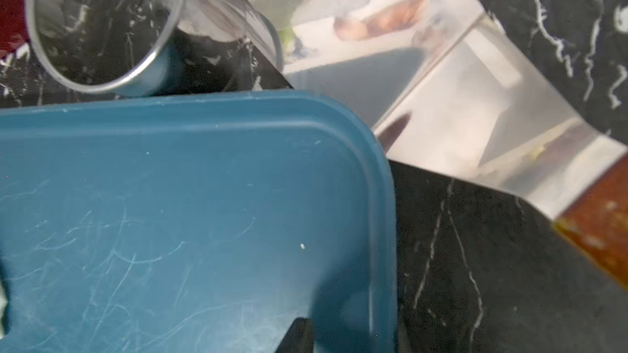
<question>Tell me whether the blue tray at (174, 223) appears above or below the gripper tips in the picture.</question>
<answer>above</answer>
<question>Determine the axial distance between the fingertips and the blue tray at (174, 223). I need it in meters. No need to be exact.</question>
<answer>about 0.03 m</answer>
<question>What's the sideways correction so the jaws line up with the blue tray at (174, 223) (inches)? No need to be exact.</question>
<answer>3 in left</answer>
